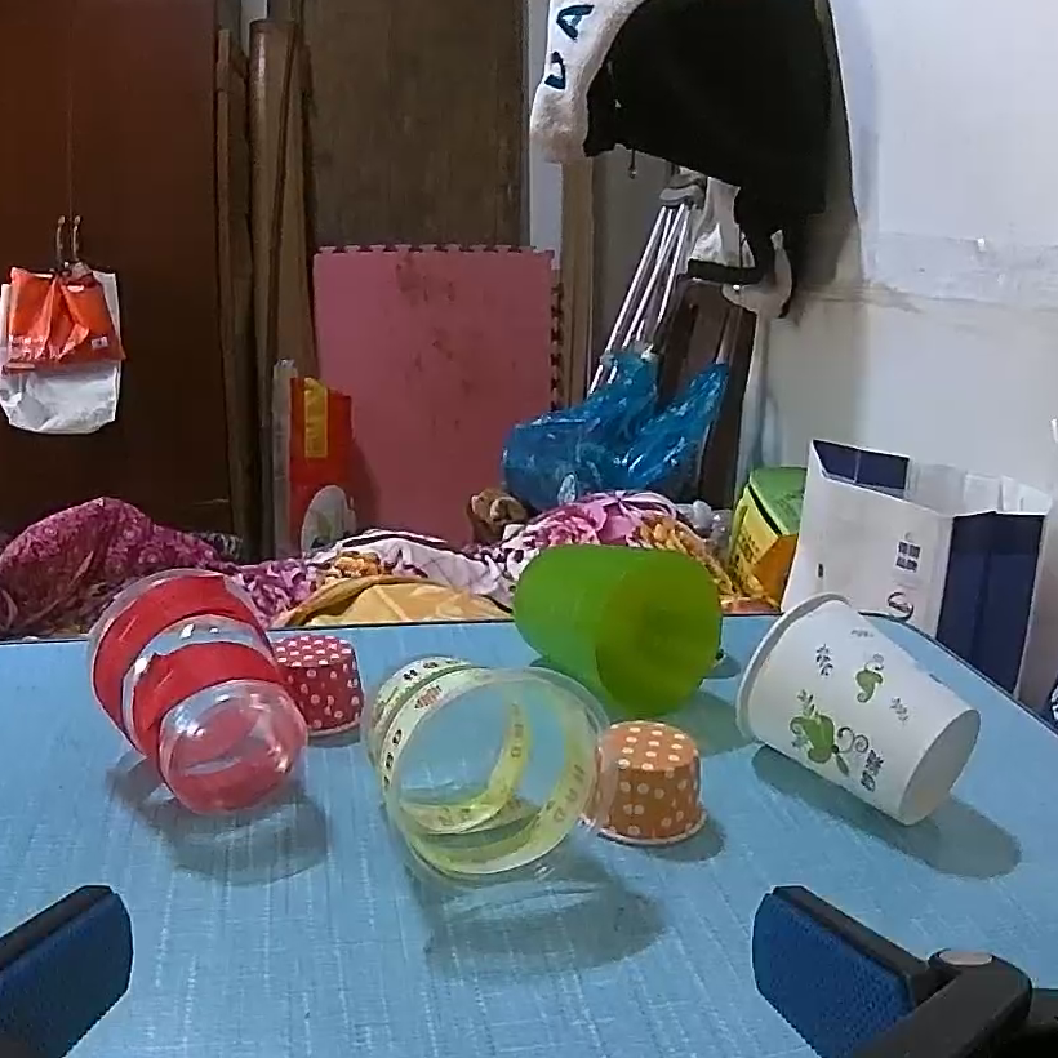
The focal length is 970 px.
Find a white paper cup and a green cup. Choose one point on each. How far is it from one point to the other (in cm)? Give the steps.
White paper cup: at (830, 688), depth ≈ 32.9 cm
Green cup: at (630, 618), depth ≈ 39.2 cm
Difference in the image plane ≈ 6.9 cm
Depth difference = 39.2 − 32.9 = 6.3 cm
Distance = √(difference in the image plane² + depth difference²) = √(6.9² + 6.3²) = 9.3 cm
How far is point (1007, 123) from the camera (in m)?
0.80
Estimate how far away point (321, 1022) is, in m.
0.24
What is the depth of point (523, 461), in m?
1.68
